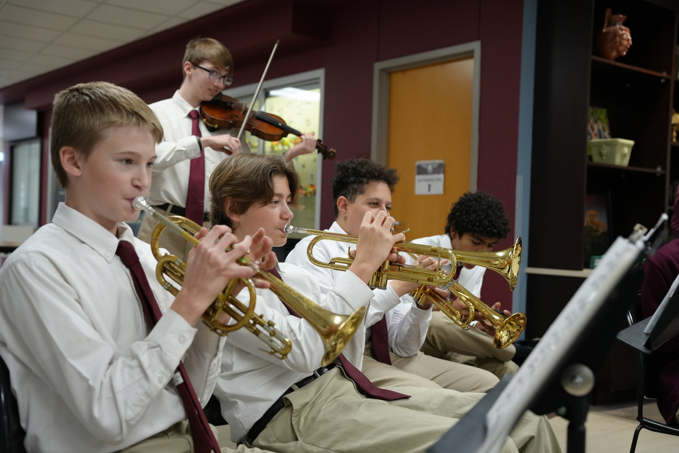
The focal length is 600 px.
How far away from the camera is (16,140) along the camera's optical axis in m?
9.84

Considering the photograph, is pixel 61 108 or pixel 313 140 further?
pixel 313 140

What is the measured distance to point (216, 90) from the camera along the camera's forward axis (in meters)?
3.10

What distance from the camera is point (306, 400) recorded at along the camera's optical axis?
4.73 feet

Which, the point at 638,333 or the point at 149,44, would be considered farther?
the point at 149,44

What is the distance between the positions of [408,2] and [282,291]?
3.93 meters

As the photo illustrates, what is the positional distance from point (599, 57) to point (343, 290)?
2.96 m

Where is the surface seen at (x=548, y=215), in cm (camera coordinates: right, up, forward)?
(134, 7, 383)

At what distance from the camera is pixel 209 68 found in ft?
9.94

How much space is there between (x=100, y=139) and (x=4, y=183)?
35.4ft

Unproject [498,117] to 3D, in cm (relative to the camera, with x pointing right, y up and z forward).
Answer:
(108, 74, 402)

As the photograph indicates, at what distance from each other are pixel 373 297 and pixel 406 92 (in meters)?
3.08

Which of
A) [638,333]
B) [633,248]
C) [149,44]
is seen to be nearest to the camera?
[633,248]

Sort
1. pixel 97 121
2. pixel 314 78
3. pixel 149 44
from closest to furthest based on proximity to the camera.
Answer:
1. pixel 97 121
2. pixel 314 78
3. pixel 149 44

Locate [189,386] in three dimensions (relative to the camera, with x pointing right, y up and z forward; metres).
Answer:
(-0.29, -0.31, 1.15)

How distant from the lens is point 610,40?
3744 mm

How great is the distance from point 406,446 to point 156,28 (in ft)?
19.1

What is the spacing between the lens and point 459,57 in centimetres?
432

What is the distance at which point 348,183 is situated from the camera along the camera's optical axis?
2.45 metres

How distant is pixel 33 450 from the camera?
3.47ft

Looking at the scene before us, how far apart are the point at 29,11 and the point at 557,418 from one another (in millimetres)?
5757

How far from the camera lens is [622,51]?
3.77 m

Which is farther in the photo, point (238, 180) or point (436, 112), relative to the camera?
point (436, 112)
